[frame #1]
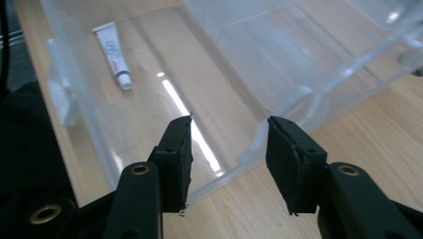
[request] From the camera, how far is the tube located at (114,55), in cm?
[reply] 29.7 cm.
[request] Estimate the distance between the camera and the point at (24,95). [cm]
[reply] 38.2 cm.
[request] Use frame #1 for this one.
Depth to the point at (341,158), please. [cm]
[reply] 26.5 cm.
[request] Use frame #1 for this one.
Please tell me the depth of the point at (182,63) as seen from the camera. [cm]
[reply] 31.8 cm.
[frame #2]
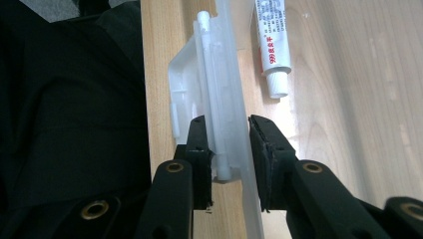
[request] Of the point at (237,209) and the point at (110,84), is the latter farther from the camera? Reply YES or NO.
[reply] YES.
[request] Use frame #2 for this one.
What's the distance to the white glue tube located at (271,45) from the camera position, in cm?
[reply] 15.9 cm.
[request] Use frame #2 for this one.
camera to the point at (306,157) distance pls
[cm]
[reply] 16.3 cm.
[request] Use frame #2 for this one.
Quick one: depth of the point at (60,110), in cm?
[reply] 18.0 cm.
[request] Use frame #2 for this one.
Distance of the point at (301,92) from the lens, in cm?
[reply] 17.1 cm.
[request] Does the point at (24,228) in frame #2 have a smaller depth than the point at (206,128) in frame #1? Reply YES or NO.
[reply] YES.
